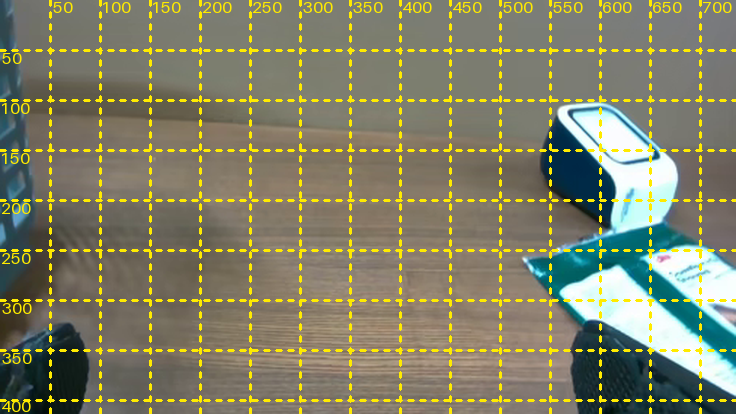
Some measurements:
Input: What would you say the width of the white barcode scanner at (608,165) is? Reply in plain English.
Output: Width-wise, the white barcode scanner at (608,165) comes in at 0.139 m.
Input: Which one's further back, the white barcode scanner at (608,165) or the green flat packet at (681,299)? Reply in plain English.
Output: As for the white barcode scanner at (608,165) and the green flat packet at (681,299), the farther away is the white barcode scanner.
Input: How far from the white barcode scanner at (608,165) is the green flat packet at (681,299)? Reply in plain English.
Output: The green flat packet at (681,299) and the white barcode scanner at (608,165) sit about 0.149 m from each other.
